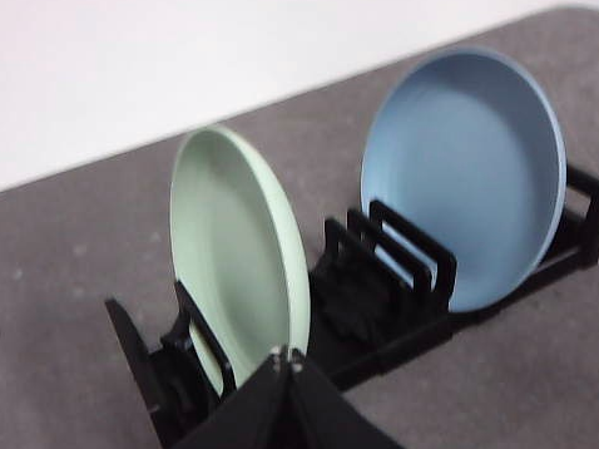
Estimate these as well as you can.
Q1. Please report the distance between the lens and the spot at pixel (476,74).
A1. 47.7 cm

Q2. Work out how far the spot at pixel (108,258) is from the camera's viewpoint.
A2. 59.7 cm

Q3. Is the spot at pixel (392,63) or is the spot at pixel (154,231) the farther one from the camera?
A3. the spot at pixel (392,63)

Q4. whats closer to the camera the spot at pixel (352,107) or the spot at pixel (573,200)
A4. the spot at pixel (573,200)

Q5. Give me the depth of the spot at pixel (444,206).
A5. 50.3 cm

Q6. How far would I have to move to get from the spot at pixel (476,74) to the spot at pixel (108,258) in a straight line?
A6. 39.9 cm

